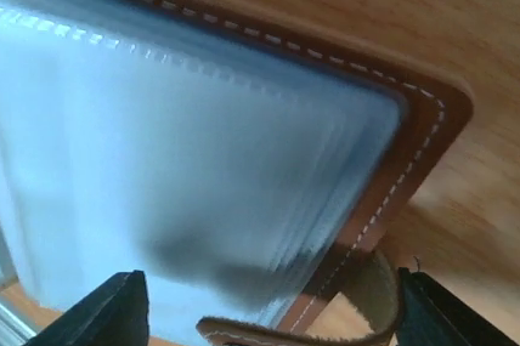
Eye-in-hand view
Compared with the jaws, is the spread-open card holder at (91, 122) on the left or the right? Left.
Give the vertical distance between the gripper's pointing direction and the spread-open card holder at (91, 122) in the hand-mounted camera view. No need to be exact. Up: 0.04 meters.
